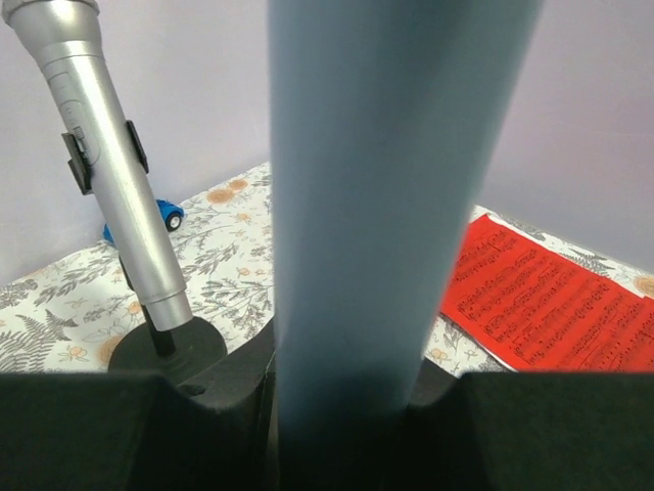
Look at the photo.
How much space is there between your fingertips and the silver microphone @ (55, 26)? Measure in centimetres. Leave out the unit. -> 23.0
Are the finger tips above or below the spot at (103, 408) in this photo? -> above
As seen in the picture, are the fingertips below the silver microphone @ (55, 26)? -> yes
